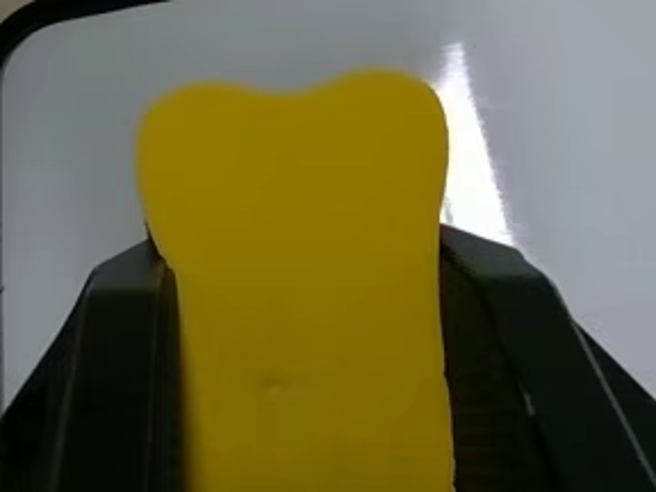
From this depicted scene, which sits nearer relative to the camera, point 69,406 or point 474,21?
point 69,406

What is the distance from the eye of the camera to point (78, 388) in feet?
0.229

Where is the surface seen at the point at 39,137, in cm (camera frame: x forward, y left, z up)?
(11.9, 3.9, 1.5)

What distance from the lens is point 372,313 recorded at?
86 millimetres

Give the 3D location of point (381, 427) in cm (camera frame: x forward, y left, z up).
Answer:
(8.3, -0.5, -1.6)

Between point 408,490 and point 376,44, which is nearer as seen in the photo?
point 408,490

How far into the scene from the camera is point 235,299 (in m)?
0.085

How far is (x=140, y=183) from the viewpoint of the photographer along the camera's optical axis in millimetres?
88

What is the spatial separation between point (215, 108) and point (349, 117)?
0.014 meters

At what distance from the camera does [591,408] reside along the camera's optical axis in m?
0.071

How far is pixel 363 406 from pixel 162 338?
19 mm

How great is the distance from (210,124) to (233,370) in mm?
25

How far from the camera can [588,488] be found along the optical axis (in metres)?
0.066

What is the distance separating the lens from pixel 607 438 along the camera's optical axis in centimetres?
6.9

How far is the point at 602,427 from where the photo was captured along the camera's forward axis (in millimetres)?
70

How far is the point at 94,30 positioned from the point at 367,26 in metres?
0.038

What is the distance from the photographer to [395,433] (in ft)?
0.272

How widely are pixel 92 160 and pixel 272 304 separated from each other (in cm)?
4.5

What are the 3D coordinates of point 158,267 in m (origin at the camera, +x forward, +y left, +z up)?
(0.087, 0.017, -0.002)

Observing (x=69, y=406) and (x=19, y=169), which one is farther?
(x=19, y=169)
